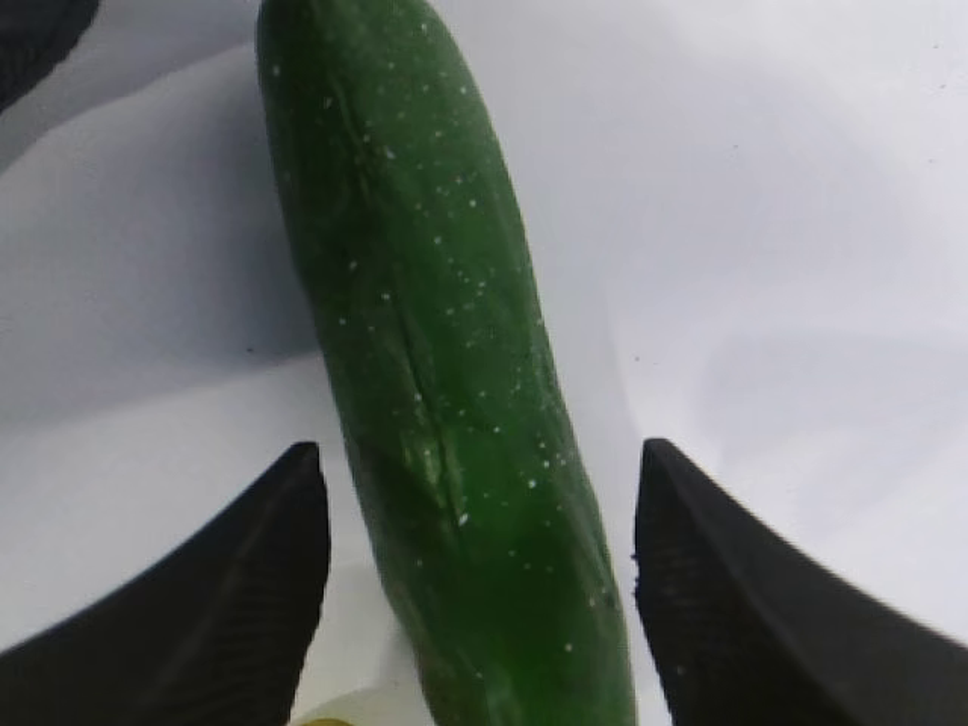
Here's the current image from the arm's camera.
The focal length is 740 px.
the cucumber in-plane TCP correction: Left by 1 centimeter, up by 2 centimeters
